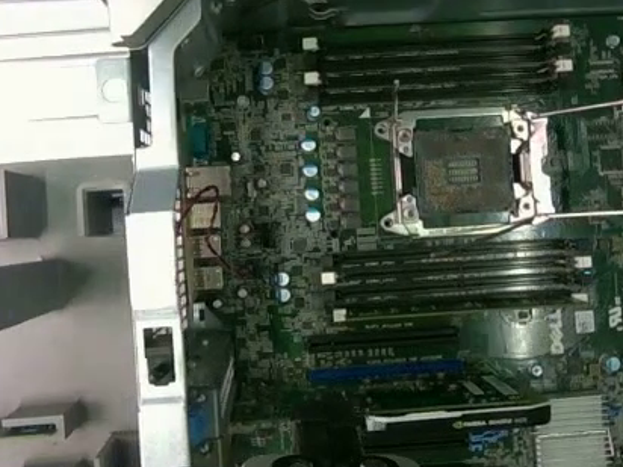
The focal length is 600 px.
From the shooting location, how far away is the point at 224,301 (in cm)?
35.4

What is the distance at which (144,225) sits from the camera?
0.203 metres

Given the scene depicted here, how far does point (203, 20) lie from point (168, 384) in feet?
0.446

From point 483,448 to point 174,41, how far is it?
289 mm

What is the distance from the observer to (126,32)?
205mm

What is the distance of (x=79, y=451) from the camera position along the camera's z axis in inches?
14.39

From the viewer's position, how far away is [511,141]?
362 millimetres

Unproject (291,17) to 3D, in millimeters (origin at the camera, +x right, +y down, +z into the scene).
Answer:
(-12, -124, 335)

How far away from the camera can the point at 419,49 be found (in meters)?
0.358

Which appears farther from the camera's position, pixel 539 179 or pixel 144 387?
pixel 539 179

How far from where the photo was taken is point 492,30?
361 millimetres

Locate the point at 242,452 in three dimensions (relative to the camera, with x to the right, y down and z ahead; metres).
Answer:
(-0.040, 0.128, 0.356)

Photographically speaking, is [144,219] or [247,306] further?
[247,306]

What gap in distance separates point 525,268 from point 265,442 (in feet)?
0.608

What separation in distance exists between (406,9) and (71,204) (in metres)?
0.233

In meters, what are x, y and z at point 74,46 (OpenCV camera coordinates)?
(-0.150, -0.119, 0.365)

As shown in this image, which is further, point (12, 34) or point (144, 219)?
point (12, 34)

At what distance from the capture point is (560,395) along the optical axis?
0.365 meters

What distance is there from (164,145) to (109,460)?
8.41 inches

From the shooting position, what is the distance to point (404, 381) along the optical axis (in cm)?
33.7

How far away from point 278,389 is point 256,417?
0.021 meters
